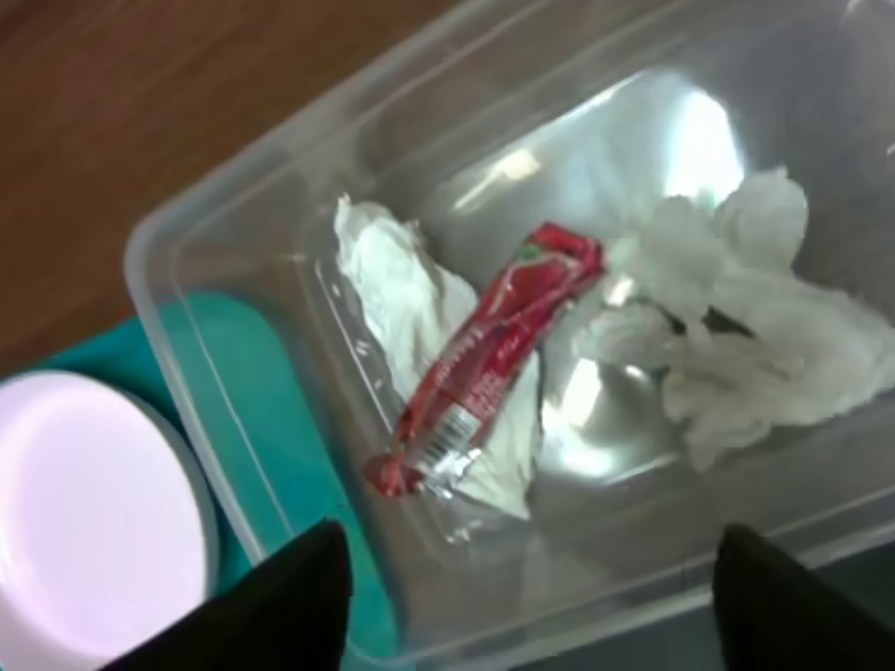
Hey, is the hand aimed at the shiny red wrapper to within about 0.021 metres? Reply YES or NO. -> NO
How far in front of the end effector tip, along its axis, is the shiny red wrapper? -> Approx. 0.161 metres
